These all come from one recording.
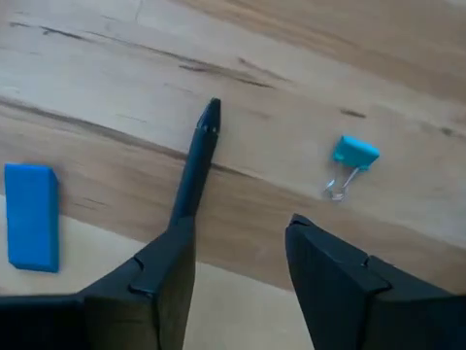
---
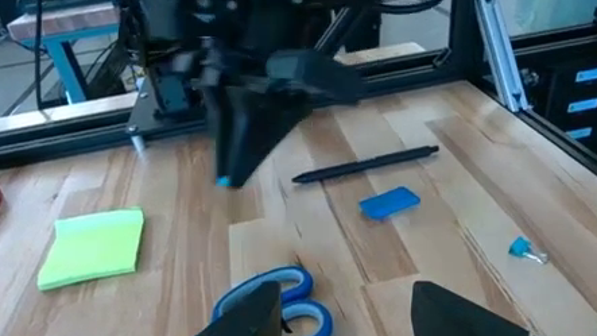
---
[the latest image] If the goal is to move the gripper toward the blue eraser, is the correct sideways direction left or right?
right
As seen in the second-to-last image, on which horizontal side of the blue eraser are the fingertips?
right
